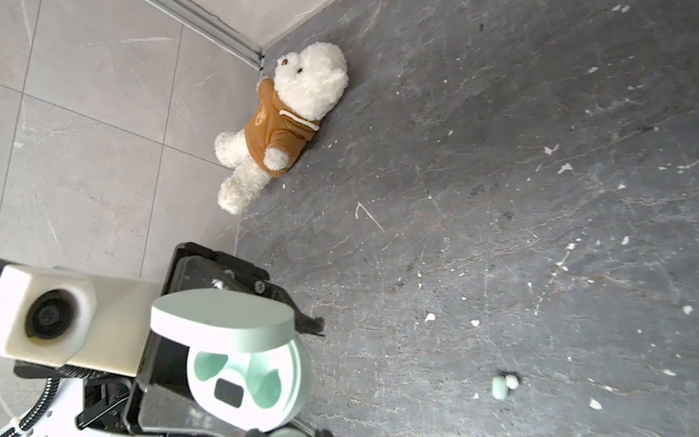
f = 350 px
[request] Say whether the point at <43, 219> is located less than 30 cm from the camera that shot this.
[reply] No
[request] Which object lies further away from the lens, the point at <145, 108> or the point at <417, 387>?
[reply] The point at <145, 108>
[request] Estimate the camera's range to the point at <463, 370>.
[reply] Around 39.9 cm
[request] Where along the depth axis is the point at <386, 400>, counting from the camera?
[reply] Around 44.8 cm
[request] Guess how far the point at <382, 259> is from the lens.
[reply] Around 49.8 cm
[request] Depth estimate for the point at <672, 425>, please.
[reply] Around 30.0 cm
